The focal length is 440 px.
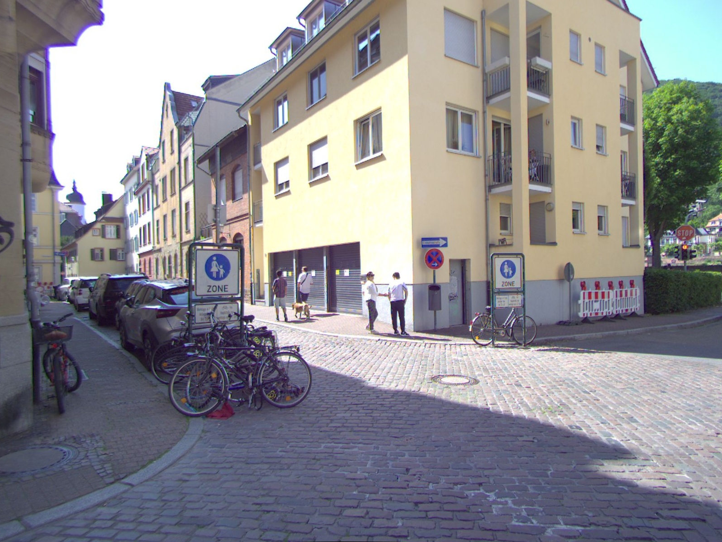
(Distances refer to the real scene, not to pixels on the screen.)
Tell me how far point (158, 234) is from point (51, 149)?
31568 millimetres

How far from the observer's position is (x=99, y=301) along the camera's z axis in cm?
1483

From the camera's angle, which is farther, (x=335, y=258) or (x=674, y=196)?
(x=674, y=196)

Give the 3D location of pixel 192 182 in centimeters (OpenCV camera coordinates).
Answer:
(-1209, -610, 3168)

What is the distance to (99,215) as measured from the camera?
56.8 metres

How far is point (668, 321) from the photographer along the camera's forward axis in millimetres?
14443

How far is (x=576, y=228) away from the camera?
49.9 feet

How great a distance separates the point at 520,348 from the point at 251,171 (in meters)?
16.7

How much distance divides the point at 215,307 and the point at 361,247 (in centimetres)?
772

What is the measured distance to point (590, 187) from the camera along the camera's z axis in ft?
52.0

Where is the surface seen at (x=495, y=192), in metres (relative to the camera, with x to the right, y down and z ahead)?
(4.46, -2.49, 14.85)

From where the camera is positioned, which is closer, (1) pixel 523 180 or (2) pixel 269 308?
(1) pixel 523 180

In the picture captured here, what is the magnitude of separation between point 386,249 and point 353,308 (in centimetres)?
293

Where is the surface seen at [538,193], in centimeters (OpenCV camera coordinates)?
(584, -246, 1485)

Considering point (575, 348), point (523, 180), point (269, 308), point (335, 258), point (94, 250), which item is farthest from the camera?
point (94, 250)

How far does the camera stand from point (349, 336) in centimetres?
1160

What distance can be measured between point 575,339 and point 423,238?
4.60 m

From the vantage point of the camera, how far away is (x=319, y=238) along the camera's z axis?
54.9 feet

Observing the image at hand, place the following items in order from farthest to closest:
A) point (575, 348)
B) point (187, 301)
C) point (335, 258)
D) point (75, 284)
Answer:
point (75, 284) → point (335, 258) → point (575, 348) → point (187, 301)

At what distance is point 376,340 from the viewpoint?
10.6 m

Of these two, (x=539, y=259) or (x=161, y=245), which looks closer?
(x=539, y=259)

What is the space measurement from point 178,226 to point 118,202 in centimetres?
3023

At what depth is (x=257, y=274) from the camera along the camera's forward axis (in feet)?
73.5
